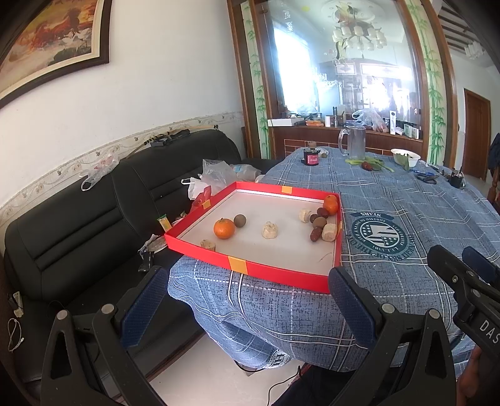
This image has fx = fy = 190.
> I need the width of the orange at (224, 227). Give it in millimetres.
34 mm
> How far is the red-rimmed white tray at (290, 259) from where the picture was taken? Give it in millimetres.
265 mm
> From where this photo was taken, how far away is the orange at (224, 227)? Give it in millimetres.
304 mm
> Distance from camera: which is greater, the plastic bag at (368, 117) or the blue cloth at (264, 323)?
The plastic bag
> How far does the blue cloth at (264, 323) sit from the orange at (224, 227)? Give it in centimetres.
15.8 cm
